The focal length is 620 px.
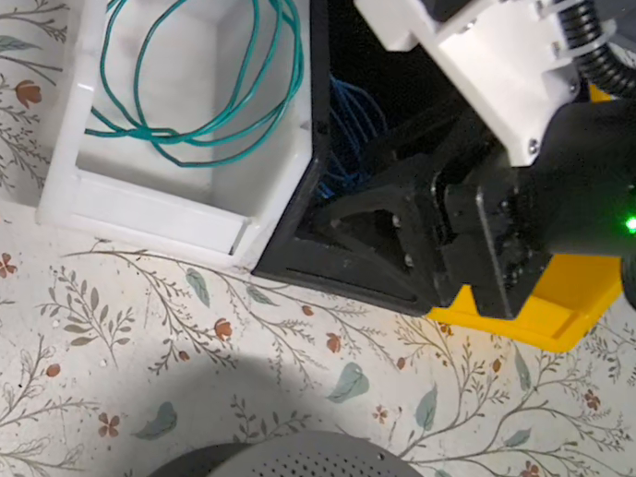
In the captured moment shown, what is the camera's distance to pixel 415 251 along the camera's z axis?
31.7 cm

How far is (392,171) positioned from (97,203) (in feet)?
0.44

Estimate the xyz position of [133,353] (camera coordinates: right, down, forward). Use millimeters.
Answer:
(-94, 56, 314)

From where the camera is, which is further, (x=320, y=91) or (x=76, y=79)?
(x=320, y=91)

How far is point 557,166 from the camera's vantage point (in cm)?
29.0

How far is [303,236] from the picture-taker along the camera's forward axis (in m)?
0.35

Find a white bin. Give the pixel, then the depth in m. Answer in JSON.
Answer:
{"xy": [128, 203], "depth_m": 0.296}

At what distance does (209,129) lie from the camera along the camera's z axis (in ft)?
1.20

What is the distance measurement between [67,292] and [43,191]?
0.05 m

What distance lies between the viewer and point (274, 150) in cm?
33.5

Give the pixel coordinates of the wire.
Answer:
(348, 137)

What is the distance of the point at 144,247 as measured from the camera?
0.34 meters

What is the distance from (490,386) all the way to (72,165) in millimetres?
325

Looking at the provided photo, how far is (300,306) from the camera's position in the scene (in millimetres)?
397

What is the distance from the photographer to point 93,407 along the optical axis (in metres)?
0.29

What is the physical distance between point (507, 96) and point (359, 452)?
0.493ft

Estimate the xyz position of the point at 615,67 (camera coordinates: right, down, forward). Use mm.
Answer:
(98, -55, 281)

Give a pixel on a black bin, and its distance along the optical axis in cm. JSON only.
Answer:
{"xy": [320, 270], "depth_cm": 37.3}

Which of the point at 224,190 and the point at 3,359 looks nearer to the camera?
the point at 3,359

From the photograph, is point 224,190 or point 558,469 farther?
point 558,469
